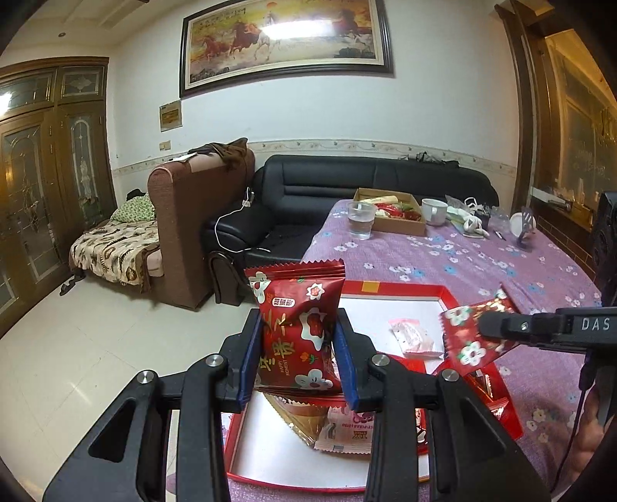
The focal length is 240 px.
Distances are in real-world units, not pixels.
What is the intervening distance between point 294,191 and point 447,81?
1.598m

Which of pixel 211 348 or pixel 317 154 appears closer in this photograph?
pixel 211 348

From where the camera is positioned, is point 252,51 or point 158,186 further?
point 252,51

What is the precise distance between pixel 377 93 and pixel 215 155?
1.297 meters

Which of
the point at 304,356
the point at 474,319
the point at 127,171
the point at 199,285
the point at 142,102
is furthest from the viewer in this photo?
the point at 127,171

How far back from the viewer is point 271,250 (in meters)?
1.306

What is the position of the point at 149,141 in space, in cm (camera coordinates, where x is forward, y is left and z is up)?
(207.0, 163.0, 123.7)

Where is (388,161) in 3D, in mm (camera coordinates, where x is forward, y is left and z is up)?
(1553, -670, 663)

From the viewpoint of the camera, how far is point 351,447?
0.121 meters

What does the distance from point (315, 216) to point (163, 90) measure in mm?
2110

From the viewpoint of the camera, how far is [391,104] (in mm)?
1470

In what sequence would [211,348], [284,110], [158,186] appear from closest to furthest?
1. [158,186]
2. [211,348]
3. [284,110]

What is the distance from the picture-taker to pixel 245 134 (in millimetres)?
1854

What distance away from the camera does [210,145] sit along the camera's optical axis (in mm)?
1372

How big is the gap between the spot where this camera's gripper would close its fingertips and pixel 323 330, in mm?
35

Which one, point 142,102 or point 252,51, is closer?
point 252,51

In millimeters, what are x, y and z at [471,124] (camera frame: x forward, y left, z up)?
(1331, -1429, 1049)

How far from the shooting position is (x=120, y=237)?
1.605m

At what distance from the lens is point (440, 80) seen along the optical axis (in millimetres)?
1247

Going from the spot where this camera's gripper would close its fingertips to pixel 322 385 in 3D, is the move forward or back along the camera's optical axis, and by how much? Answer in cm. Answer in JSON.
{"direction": "back", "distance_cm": 3.5}

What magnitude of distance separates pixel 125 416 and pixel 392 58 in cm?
214.9

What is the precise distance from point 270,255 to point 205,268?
0.485m

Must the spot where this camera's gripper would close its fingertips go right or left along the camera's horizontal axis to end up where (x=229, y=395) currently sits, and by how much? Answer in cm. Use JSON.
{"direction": "left", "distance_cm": 2.1}

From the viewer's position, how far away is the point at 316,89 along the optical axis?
1.551m

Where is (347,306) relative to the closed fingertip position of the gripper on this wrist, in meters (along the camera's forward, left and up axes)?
(0.185, -0.071, -0.038)

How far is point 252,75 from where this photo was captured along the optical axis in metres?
1.575

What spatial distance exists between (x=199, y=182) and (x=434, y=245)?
1.207 metres
